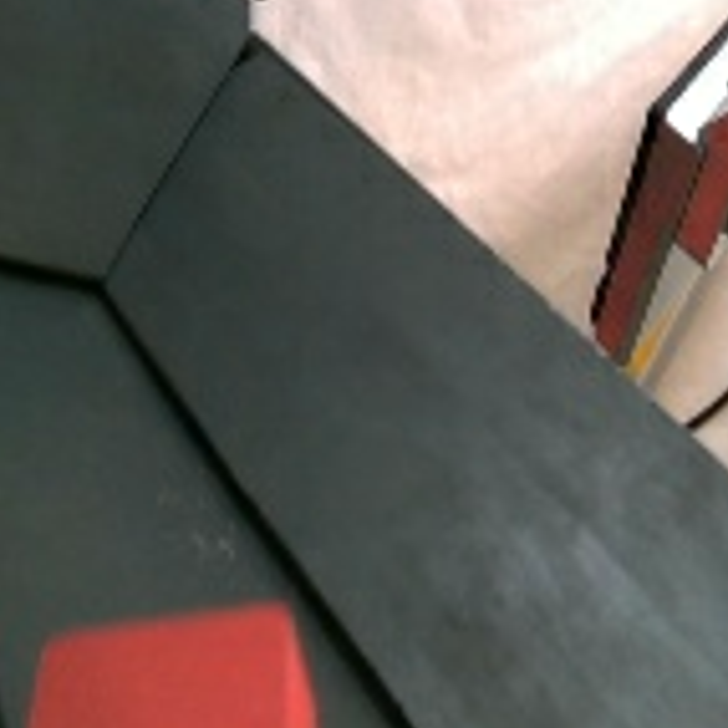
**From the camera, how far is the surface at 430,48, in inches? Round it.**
25 in.

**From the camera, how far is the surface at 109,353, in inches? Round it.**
18 in.

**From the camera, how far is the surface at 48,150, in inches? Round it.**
19 in.

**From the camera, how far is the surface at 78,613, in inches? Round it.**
12 in.

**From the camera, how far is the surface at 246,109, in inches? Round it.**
23 in.

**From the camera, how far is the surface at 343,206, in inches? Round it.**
21 in.

